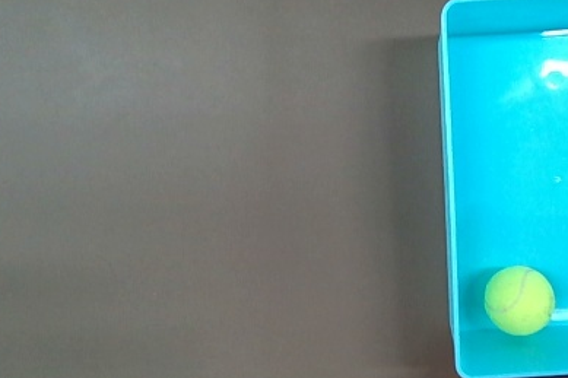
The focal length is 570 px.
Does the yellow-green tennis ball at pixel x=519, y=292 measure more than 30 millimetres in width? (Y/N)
Y
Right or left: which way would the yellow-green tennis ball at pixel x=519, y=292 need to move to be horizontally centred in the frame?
left
